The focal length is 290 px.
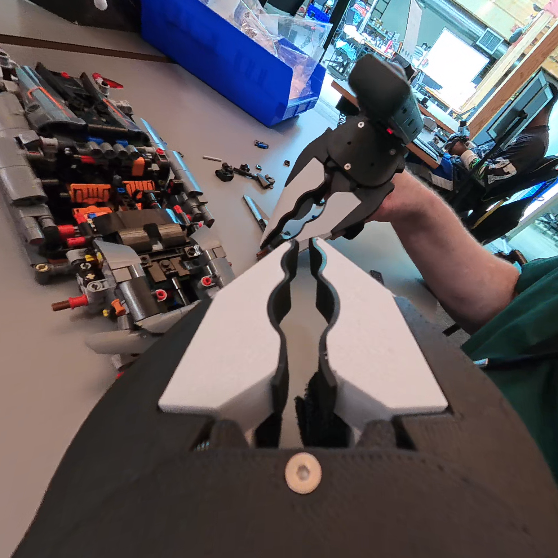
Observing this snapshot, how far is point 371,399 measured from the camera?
63 mm

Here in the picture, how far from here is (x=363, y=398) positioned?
64 millimetres

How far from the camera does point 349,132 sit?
26.6cm

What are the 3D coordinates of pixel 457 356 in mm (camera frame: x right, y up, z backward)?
(47, -20, -71)

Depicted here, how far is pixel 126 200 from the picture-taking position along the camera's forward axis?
220 millimetres

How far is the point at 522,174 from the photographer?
157.9cm

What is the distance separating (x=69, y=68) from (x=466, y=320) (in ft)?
1.953

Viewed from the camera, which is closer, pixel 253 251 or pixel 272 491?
pixel 272 491

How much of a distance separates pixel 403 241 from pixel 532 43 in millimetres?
6081

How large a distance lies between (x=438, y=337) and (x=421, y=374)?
0.015 meters

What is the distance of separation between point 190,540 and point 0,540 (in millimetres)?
145

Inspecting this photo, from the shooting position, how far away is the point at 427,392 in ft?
0.209

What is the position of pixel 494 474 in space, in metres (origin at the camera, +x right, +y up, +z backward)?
(0.039, -0.035, -0.050)

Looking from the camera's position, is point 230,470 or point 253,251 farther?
point 253,251

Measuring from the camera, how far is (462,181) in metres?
1.630

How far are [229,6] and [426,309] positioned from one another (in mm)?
545

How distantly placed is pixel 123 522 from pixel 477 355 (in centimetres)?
33.6

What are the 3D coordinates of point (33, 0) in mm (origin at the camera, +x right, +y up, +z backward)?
(-330, 380, -422)

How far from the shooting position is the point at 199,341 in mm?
82

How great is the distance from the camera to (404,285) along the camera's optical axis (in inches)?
15.19
